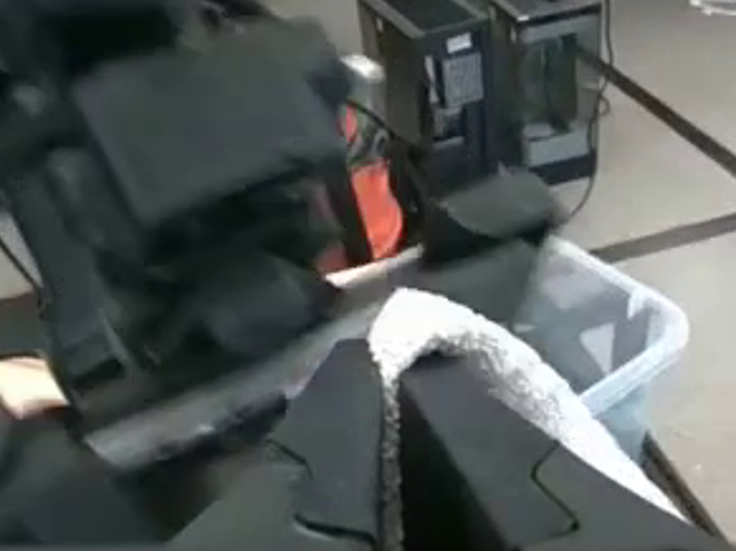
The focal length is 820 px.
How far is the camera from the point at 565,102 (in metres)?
2.32

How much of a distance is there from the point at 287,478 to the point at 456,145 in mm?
2273

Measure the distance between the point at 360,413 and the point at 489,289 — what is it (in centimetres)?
13.3

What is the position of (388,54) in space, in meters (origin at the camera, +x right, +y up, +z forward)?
(0.053, 0.632, 2.314)

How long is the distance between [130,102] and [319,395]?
0.331 ft

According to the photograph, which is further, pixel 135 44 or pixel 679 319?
pixel 679 319

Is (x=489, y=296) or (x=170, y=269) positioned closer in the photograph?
(x=170, y=269)

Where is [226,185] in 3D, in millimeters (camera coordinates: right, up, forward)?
(-29, 18, 163)

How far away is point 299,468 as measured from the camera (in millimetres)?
70

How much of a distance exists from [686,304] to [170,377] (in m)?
1.98

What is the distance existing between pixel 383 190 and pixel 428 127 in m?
0.36

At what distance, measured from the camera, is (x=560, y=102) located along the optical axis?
2319mm

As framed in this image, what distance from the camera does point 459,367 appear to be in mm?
98

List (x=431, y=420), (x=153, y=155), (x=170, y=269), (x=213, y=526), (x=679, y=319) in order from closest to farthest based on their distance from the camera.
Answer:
1. (x=213, y=526)
2. (x=431, y=420)
3. (x=153, y=155)
4. (x=170, y=269)
5. (x=679, y=319)

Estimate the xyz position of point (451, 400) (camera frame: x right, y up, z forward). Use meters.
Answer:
(0.008, -0.013, 0.087)

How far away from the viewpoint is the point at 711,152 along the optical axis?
8.296 ft

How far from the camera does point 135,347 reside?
0.643 ft

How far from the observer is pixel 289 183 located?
17.7cm

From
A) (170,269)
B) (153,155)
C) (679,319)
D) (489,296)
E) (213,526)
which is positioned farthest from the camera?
(679,319)

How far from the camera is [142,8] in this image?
192mm

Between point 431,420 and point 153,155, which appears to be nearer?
point 431,420

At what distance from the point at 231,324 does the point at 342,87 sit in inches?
2.42

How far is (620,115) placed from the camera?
278.1 cm
